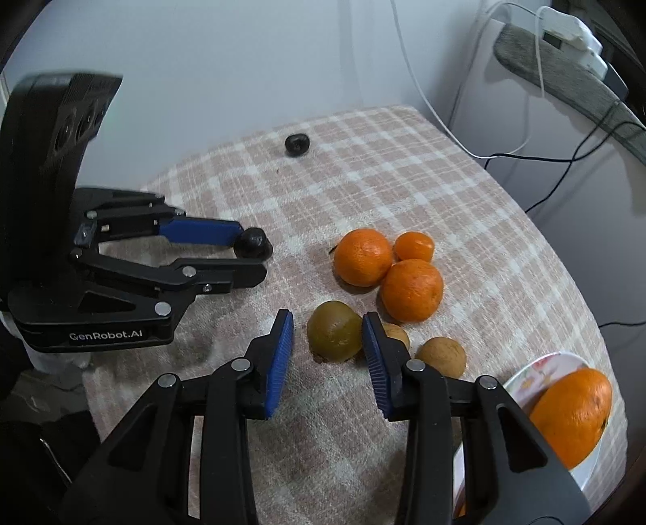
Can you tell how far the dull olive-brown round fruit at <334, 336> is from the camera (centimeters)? I'd estimate 12.1 centimeters.
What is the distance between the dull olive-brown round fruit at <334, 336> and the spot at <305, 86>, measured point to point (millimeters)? Roughly 265 millimeters in a straight line.
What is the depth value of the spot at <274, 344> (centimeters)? 9.2 centimeters from the camera.
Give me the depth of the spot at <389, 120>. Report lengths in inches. 10.8 inches or so.
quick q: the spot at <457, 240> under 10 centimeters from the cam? No
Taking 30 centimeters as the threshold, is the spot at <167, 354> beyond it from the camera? No
